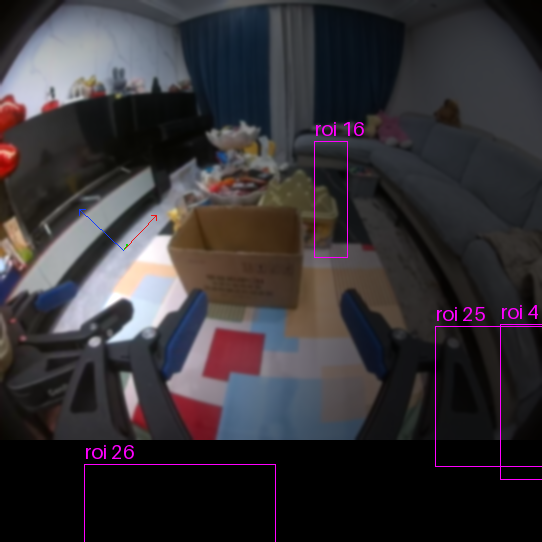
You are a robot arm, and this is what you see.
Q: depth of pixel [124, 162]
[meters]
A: 1.526m
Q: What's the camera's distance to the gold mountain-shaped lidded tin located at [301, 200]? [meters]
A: 0.508m
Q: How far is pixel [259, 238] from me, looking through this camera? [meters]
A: 0.482m
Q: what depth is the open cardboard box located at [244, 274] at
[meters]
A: 0.345m
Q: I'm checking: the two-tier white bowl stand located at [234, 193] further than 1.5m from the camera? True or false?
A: false
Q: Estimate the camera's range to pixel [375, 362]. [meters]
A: 0.071m
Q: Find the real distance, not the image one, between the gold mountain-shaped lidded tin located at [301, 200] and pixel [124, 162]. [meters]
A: 1.890m
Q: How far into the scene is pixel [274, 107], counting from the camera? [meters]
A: 2.326m
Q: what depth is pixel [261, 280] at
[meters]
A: 0.351m
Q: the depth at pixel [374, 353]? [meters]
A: 0.074m
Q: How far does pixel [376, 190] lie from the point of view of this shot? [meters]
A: 1.813m
